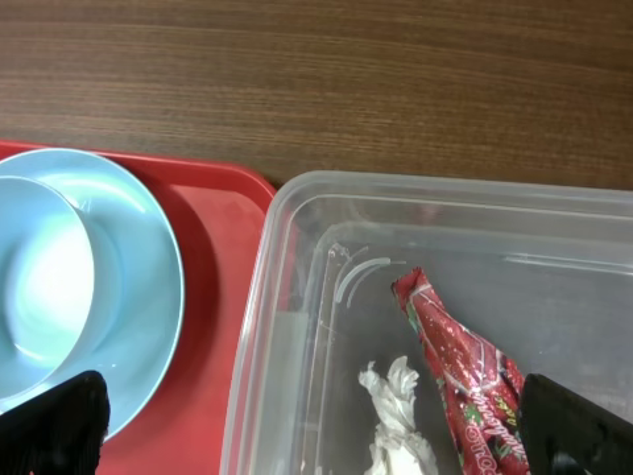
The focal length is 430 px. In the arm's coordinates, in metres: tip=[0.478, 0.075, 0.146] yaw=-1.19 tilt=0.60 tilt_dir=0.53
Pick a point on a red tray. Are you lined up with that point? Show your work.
Red tray: at (215, 197)
Going straight down, the gripper lands at: (340, 342)
Error right in the picture: about -0.078 m
Error up in the picture: about 0.086 m
Picture right, in the arm's axes = (cos(yaw), sin(yaw)) = (cos(-1.19), sin(-1.19)) = (0.372, -0.928)
Picture up, in the arm's axes = (-sin(yaw), cos(yaw)) = (0.928, 0.372)
Move = error right * picture right + error up * picture up = -0.078 * (0.372, -0.928) + 0.086 * (0.928, 0.372) = (0.051, 0.104) m
Goal = tip + move = (0.478, 0.075) + (0.051, 0.104) = (0.529, 0.179) m
Distance to move = sqrt(0.051^2 + 0.104^2) = 0.116 m
Lined up (within 0.02 m)? 0.116 >= 0.02, so no
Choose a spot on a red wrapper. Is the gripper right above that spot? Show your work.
Red wrapper: at (476, 374)
Going straight down, the gripper lands at: (340, 342)
Error right in the picture: about 0.069 m
Error up in the picture: about -0.014 m
Picture right, in the arm's axes = (cos(yaw), sin(yaw)) = (cos(-1.19), sin(-1.19)) = (0.372, -0.928)
Picture up, in the arm's axes = (-sin(yaw), cos(yaw)) = (0.928, 0.372)
Move = error right * picture right + error up * picture up = 0.069 * (0.372, -0.928) + (-0.014) * (0.928, 0.372) = (0.013, -0.069) m
Goal = tip + move = (0.478, 0.075) + (0.013, -0.069) = (0.491, 0.006) m
Distance to move = sqrt(0.013^2 + (-0.069)^2) = 0.070 m
Lined up (within 0.02 m)? 0.070 >= 0.02, so no
